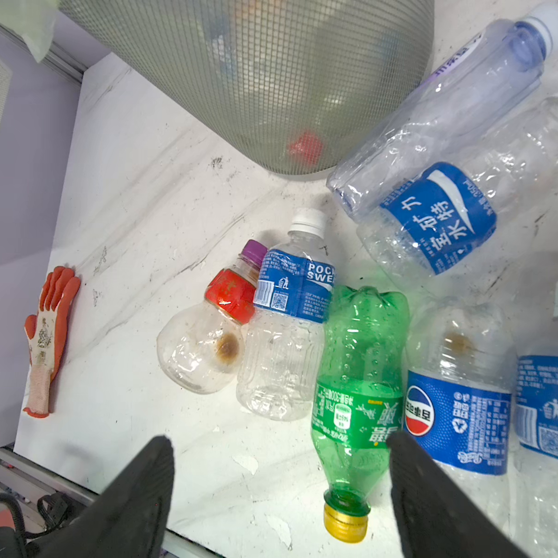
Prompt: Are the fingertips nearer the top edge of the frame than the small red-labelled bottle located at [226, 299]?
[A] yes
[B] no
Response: B

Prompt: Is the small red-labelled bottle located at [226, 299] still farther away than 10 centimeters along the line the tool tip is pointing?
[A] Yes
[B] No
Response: A

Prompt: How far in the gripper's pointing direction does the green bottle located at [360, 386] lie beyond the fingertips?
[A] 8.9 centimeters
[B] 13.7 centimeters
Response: A

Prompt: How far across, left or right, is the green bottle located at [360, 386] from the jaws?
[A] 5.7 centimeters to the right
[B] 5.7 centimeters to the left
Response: A

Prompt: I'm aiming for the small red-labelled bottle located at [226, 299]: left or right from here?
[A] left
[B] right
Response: A

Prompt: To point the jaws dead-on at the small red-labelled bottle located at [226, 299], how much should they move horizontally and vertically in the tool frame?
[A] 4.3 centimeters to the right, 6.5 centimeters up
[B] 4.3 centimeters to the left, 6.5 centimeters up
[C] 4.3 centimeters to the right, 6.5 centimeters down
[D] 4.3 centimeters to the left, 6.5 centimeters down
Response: D

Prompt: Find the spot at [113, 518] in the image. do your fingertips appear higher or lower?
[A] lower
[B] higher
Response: B

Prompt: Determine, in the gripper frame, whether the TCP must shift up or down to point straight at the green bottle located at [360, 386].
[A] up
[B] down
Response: B

